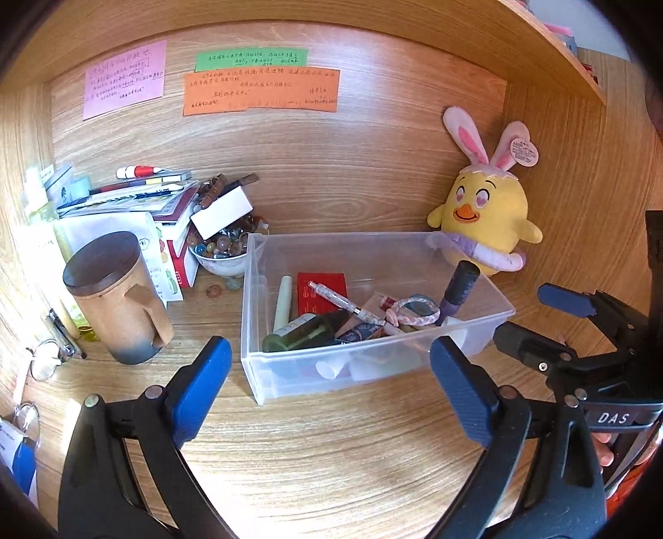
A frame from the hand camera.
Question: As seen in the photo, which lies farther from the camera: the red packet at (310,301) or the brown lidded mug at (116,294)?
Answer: The red packet is further.

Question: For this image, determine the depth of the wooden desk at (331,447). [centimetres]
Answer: 17.0 centimetres, roughly.

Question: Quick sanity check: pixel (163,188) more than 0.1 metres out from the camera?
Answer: Yes.

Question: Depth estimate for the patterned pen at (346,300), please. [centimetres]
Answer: The depth is 26.6 centimetres.

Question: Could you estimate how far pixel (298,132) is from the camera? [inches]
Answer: Approximately 12.3 inches.

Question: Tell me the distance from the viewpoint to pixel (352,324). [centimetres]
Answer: 25.6 centimetres or so.

